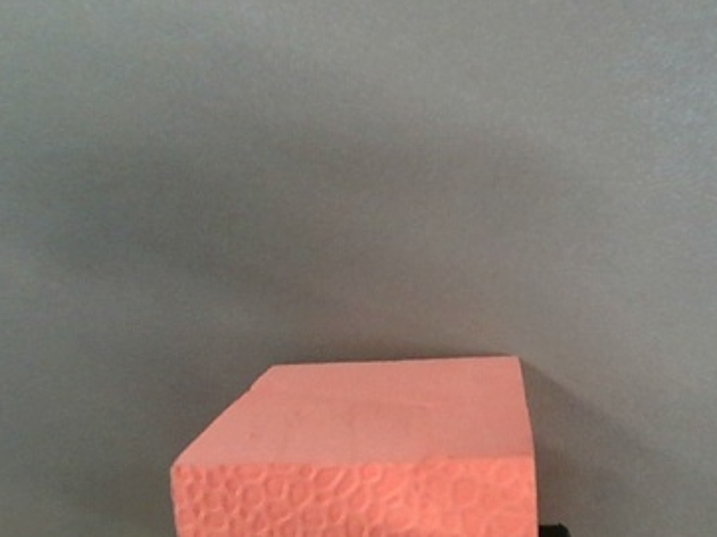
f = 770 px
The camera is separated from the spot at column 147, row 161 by 18.8 centimeters.
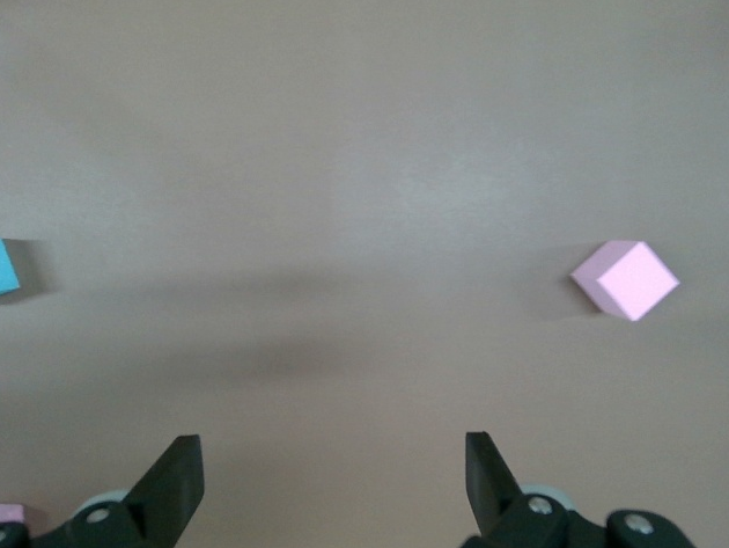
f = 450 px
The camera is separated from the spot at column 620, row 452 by 53.6 centimeters.
